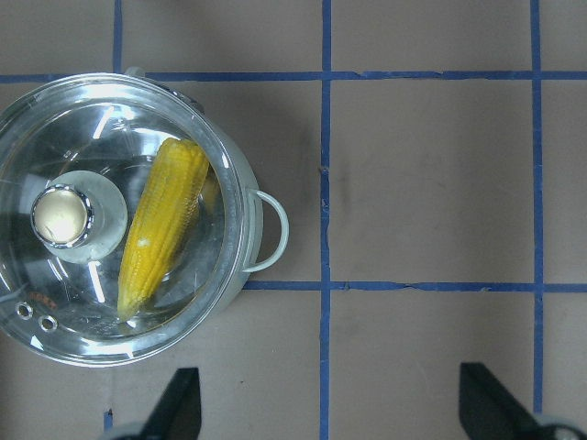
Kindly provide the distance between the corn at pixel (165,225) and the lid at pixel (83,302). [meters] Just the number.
0.116
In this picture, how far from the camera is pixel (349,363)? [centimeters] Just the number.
47.6
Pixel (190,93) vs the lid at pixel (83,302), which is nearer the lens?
lid at pixel (83,302)
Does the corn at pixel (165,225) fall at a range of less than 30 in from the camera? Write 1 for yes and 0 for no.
1
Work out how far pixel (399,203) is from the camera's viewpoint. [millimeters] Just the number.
477
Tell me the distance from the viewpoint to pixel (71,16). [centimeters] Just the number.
49.3
